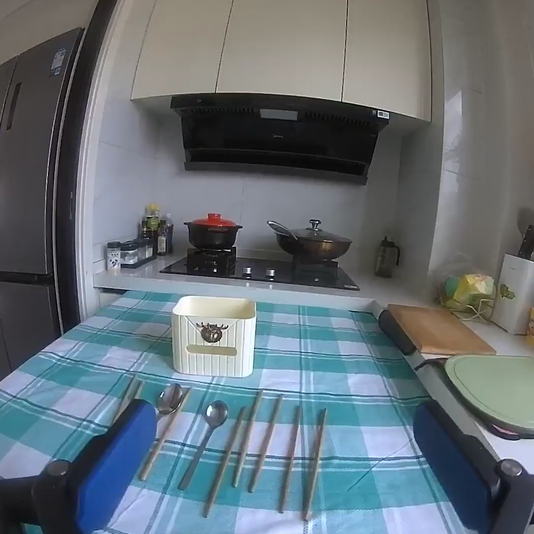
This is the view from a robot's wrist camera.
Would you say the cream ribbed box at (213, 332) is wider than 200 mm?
no
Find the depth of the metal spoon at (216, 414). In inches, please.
approx. 18.5 in
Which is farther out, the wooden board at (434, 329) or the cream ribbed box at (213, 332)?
the wooden board
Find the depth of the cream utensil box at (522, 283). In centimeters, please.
approx. 78.6 cm
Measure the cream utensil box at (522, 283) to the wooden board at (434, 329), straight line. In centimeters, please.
approx. 39.8 cm
